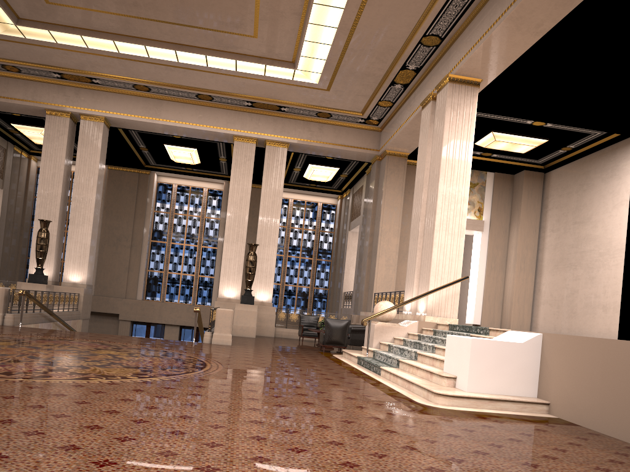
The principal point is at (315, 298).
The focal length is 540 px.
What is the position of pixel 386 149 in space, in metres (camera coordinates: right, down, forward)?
(2.29, -4.77, 17.33)

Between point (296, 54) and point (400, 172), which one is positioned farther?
point (400, 172)

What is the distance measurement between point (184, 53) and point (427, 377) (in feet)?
36.4

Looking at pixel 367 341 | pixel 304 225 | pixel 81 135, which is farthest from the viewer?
pixel 304 225

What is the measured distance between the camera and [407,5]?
36.0 feet

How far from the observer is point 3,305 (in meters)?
11.6

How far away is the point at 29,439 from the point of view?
3.31m

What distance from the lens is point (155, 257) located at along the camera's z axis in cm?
2429

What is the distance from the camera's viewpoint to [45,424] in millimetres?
3690

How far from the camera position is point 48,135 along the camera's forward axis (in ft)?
55.0

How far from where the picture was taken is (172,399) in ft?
16.6

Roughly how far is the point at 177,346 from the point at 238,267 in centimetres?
710

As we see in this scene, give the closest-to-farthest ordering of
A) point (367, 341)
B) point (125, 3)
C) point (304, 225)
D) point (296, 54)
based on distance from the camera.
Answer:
point (367, 341), point (125, 3), point (296, 54), point (304, 225)

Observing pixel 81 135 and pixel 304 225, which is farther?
pixel 304 225

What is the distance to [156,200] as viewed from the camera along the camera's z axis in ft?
79.8

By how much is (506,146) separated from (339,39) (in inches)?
244

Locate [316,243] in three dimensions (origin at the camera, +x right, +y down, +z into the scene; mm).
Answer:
(72, -2542, 25263)

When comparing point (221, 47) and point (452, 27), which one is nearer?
point (452, 27)

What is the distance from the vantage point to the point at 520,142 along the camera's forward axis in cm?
1551

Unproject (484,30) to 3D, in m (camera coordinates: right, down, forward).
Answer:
(3.21, -5.08, 10.27)

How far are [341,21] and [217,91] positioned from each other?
19.0 ft

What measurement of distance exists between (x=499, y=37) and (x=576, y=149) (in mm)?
7484

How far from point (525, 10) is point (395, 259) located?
9130 mm
